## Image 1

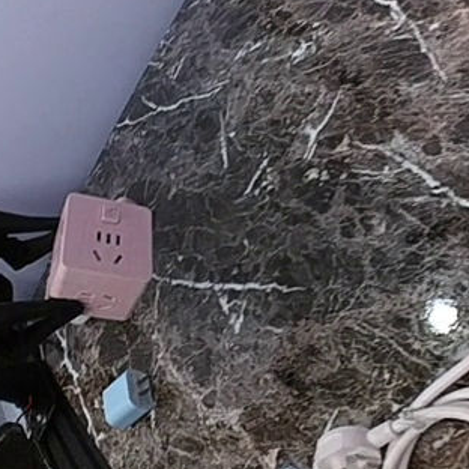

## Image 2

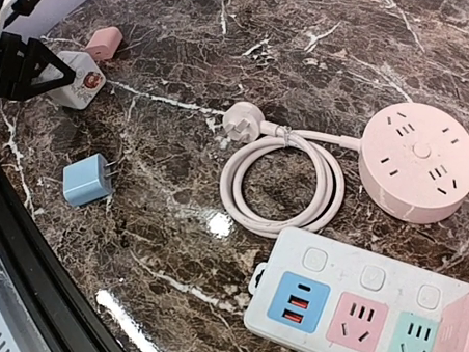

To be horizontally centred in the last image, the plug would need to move right.
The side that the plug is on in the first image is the right.
